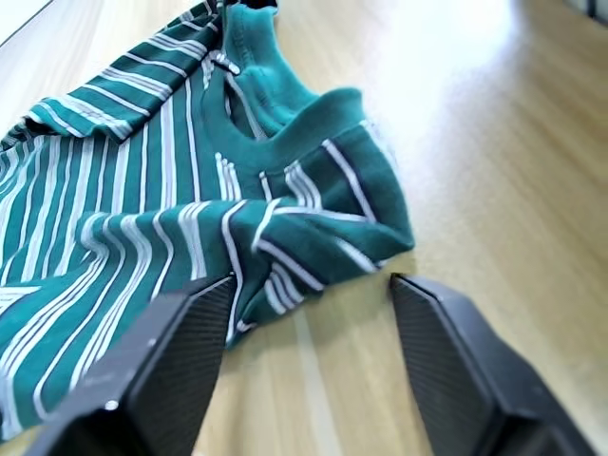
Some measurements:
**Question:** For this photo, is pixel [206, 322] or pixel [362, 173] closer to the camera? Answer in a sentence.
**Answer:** Looking at pixel [206, 322] and pixel [362, 173], what sits nearer the lens is pixel [206, 322].

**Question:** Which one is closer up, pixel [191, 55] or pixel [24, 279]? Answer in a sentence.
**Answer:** Comparing how far pixel [191, 55] and pixel [24, 279] are from the camera, the nearer is pixel [24, 279].

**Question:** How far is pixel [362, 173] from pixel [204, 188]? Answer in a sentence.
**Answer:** The real-world distance between pixel [362, 173] and pixel [204, 188] is approximately 0.084 meters.

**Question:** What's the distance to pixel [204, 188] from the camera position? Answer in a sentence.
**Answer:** Pixel [204, 188] lies at roughly 0.145 meters from the camera.

